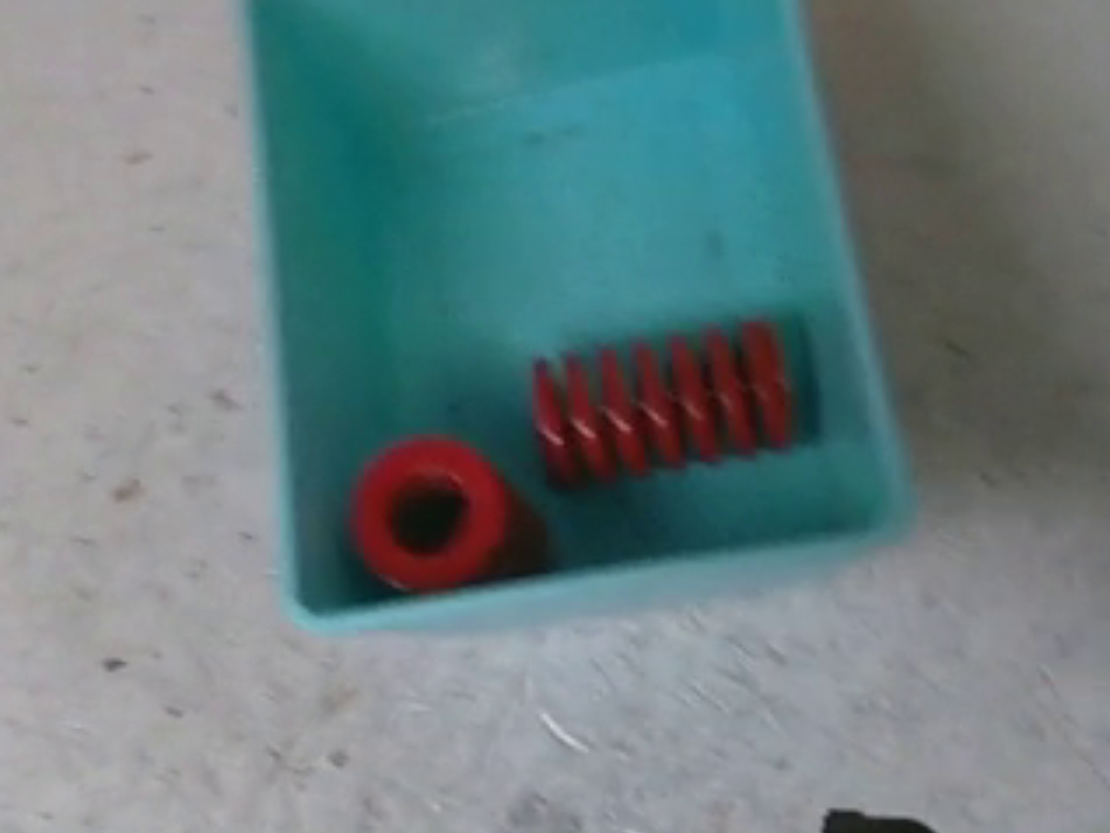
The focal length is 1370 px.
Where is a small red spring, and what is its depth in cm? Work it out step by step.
Location: (719, 400)
Endpoints: (539, 427), (794, 381)
Span in pixels = sqrt((794 - 539)^2 + (427 - 381)^2) = 259 px
Actual span ≈ 5.2 cm
Distance from the camera = focal length * actual span / span in pixels = 1370 * 5.2 / 259 = 27.5 cm
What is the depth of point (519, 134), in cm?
32.8
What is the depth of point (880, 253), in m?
0.301
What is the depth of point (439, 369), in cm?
31.7
